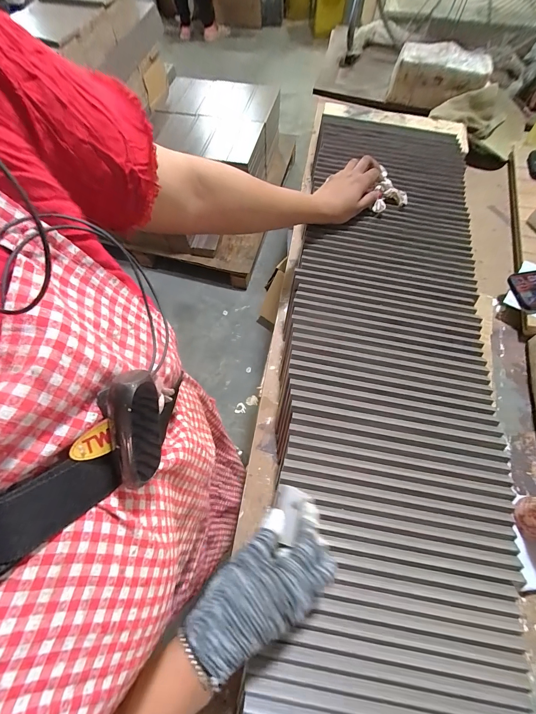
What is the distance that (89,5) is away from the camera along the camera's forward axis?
5.150 feet

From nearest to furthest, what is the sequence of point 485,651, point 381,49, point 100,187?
point 100,187 → point 485,651 → point 381,49

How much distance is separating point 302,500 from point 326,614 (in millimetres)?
129

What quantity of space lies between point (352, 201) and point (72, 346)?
0.52m

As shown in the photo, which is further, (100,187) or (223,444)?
(223,444)

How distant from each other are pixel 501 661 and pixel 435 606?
3.08 inches

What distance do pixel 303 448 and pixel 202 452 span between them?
175 millimetres

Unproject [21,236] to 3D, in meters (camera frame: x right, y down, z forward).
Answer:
(-0.126, -0.061, 0.155)

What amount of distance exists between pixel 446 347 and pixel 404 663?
0.39 m

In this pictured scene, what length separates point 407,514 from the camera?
381 mm

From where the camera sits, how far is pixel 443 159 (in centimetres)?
61.7

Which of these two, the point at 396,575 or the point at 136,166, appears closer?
the point at 136,166

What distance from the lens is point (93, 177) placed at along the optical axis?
227mm

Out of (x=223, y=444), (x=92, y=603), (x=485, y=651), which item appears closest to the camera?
(x=92, y=603)

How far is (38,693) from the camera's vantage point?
0.13 metres

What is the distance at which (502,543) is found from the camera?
373 millimetres

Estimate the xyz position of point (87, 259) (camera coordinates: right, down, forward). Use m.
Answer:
(-0.110, -0.060, 0.185)

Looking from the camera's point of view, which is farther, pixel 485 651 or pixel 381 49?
pixel 381 49

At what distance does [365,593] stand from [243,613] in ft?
0.58

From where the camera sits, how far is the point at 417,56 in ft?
2.37

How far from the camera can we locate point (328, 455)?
40.3 cm

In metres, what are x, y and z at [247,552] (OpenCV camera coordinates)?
(-0.019, 0.185, 0.286)

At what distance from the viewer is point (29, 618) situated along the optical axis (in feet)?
0.44
